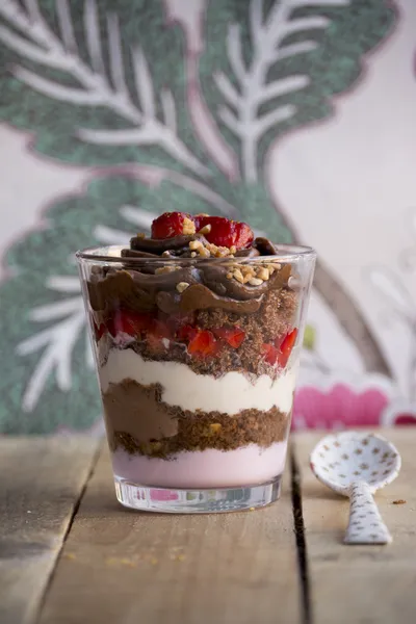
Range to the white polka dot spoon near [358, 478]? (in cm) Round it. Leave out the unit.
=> 53
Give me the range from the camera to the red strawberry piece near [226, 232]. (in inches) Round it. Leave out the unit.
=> 20
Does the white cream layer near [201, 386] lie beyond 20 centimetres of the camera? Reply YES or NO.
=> YES.
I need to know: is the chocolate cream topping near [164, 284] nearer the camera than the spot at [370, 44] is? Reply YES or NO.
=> YES.
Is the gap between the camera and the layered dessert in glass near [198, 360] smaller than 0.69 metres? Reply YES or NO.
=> YES.
